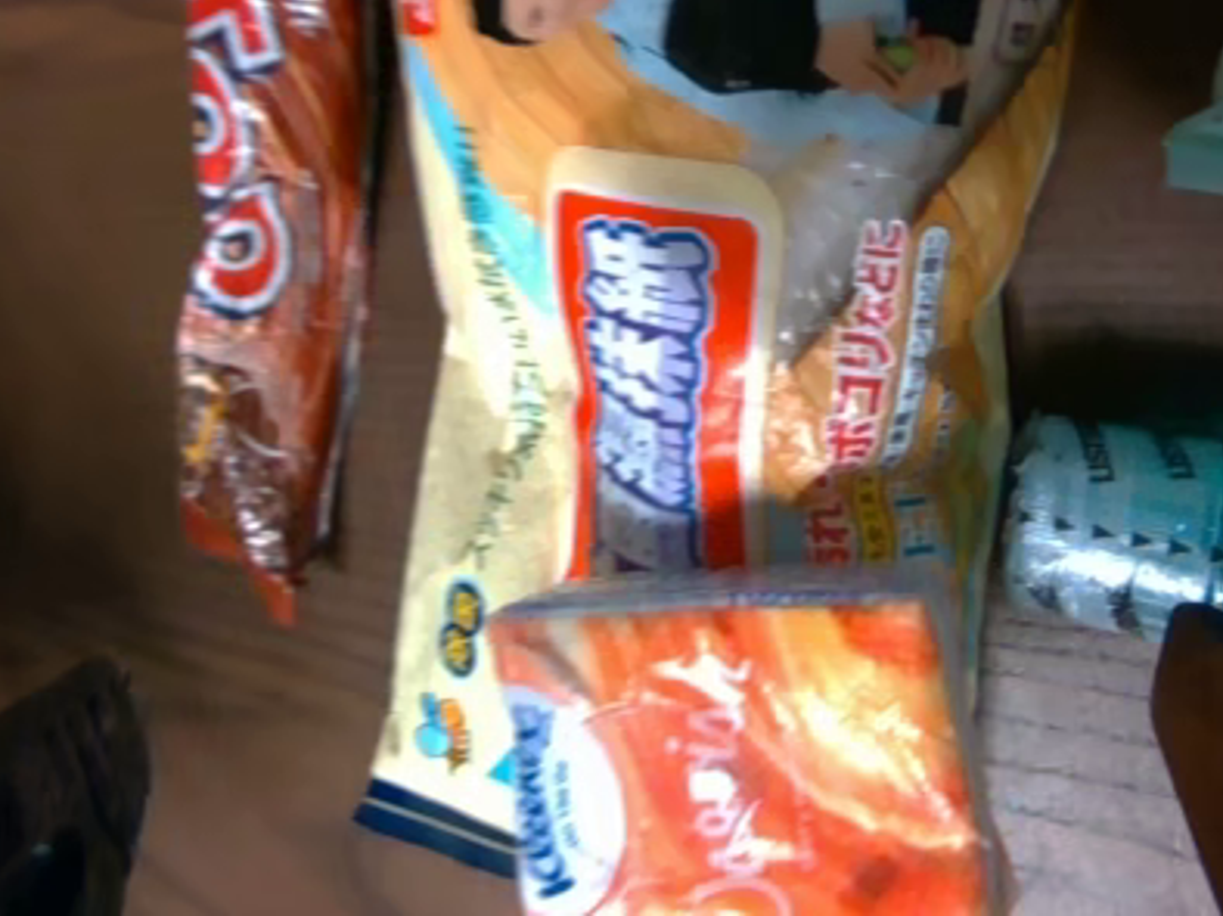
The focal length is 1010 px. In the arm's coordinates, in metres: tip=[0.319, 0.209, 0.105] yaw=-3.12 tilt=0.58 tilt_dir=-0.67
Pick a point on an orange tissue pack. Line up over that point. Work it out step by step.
Orange tissue pack: pixel (740, 762)
Going straight down, the gripper lands at: (793, 570)
Error right in the picture ≈ -0.006 m
Error up in the picture ≈ -0.028 m
Picture right, in the arm's axes = (cos(yaw), sin(yaw)) = (cos(-3.12), sin(-3.12)) = (-1.000, -0.022)
Picture up, in the arm's axes = (-sin(yaw), cos(yaw)) = (0.022, -1.000)
Move = error right · picture right + error up · picture up = -0.006 · (-1.000, -0.022) + (-0.028) · (0.022, -1.000) = (0.005, 0.028) m
Goal = tip + move = (0.319, 0.209) + (0.005, 0.028) = (0.324, 0.237) m
Length of the move = √(0.005² + 0.028²) = 0.028 m
Lined up to begin with (within 0.02 m)? 0.028 ≥ 0.02, so no
